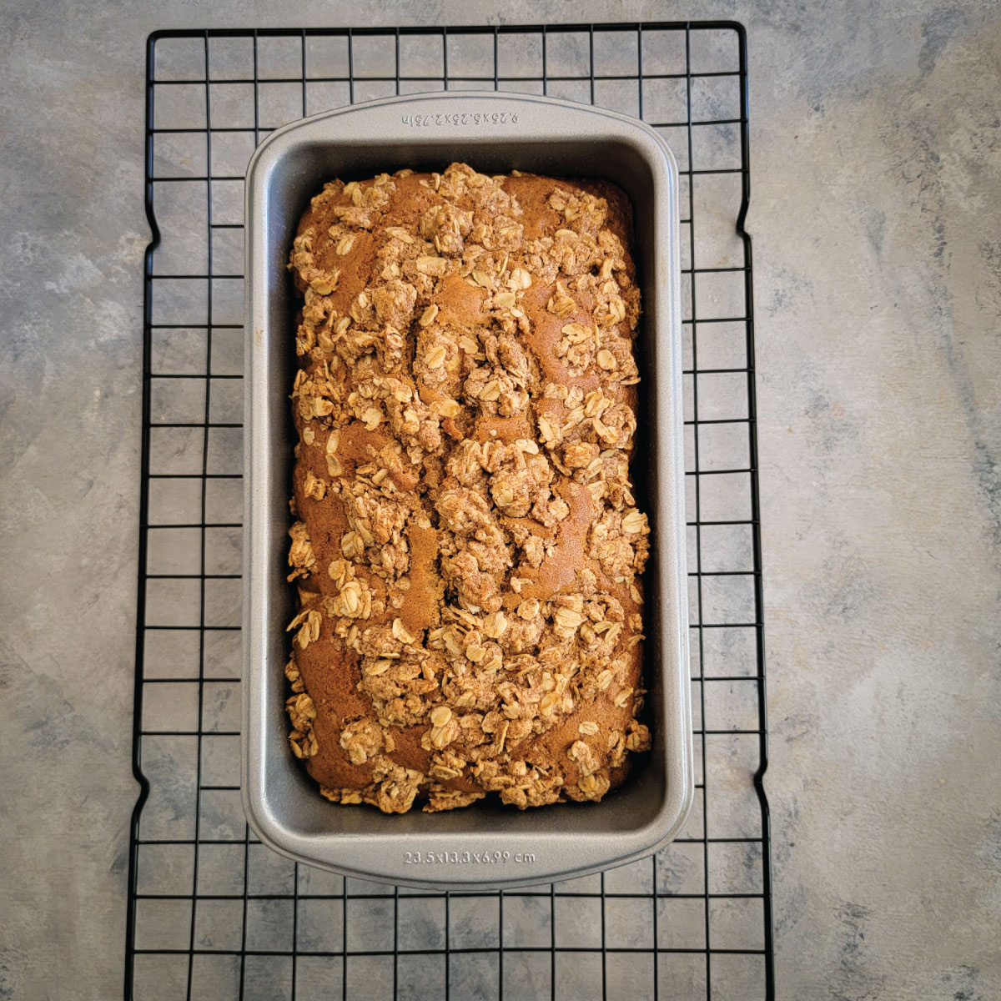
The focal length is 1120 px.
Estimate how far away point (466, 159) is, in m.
0.395
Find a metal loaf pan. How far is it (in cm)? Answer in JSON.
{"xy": [656, 495], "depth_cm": 37.5}
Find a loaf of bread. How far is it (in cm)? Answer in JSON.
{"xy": [466, 494], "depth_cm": 36.7}
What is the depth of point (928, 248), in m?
0.459
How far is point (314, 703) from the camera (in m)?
0.383
